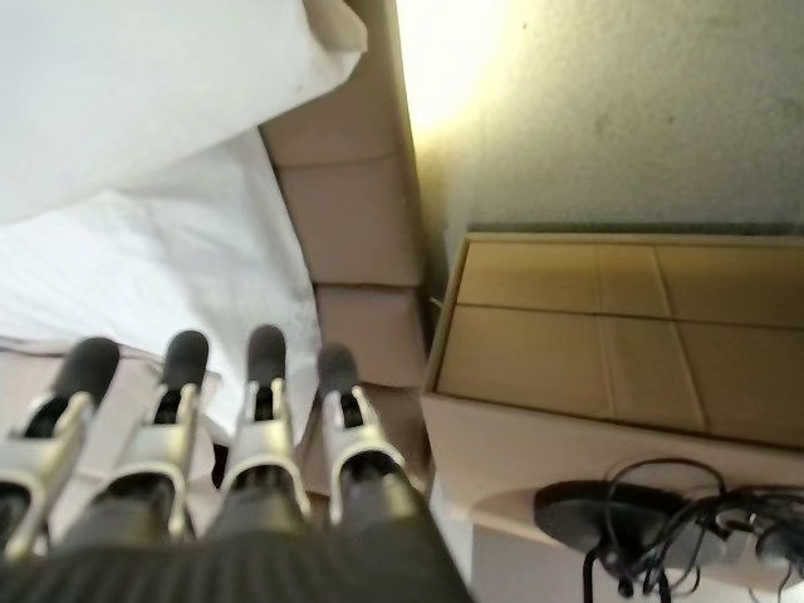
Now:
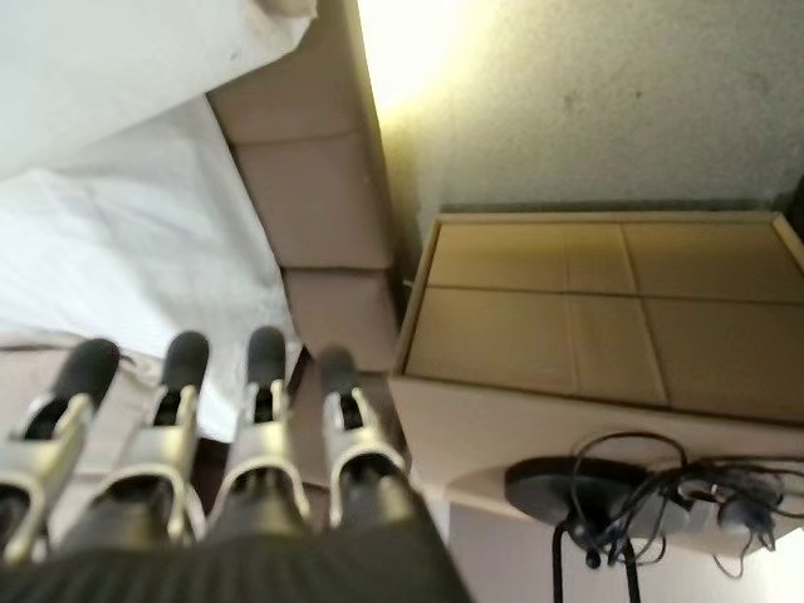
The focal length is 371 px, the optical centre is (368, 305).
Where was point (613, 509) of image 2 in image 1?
[647, 537]
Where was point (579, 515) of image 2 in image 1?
[613, 543]
